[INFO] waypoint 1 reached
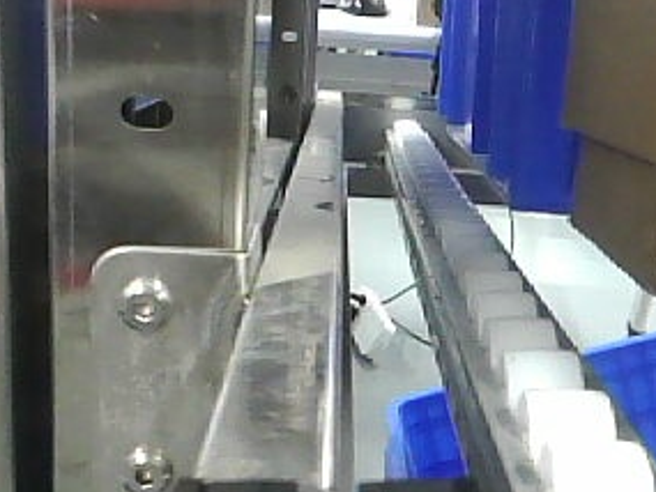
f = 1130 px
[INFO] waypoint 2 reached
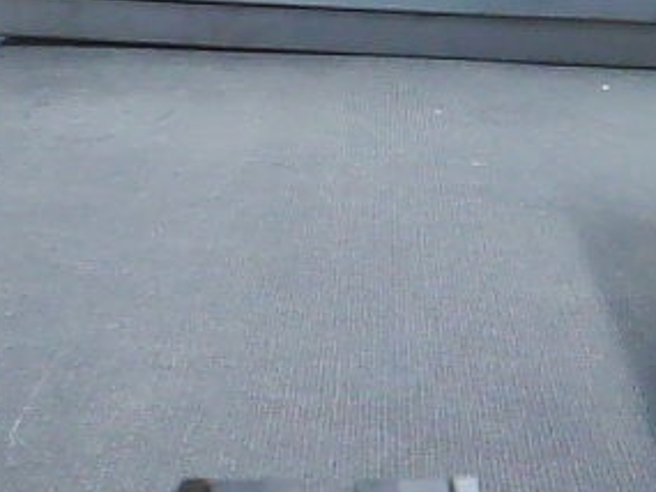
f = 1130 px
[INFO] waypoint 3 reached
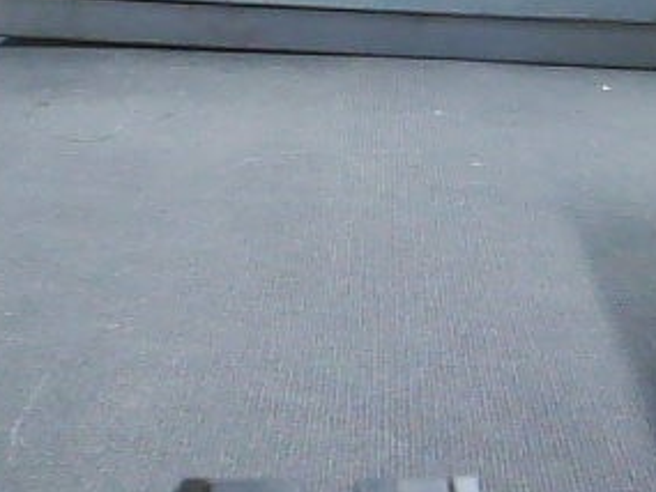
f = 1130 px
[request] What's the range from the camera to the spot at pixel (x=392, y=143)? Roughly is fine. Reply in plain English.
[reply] Somewhere near 76 centimeters.
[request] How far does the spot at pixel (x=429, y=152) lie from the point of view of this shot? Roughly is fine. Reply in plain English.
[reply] Roughly 75 centimeters.
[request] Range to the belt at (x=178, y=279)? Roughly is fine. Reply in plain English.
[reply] Its depth is about 55 centimeters.
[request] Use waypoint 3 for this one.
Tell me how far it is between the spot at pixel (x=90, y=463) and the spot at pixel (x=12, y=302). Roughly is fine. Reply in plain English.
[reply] ~14 centimeters
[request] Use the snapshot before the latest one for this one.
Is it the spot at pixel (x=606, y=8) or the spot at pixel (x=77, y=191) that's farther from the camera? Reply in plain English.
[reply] My answer is the spot at pixel (x=606, y=8).
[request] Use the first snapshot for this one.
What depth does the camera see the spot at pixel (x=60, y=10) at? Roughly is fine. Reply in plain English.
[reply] About 23 centimeters.
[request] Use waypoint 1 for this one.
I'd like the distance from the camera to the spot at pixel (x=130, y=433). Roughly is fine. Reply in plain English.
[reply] It's roughly 29 centimeters from the lens.
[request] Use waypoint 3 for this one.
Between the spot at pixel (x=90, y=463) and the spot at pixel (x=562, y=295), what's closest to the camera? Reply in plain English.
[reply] The spot at pixel (x=90, y=463) is the nearer one.
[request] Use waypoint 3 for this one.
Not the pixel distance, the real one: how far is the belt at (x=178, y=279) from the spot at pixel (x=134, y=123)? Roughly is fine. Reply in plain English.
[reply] I'd say 27 centimeters.
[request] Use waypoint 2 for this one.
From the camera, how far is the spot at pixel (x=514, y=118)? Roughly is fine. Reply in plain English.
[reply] Estimated at 82 centimeters.
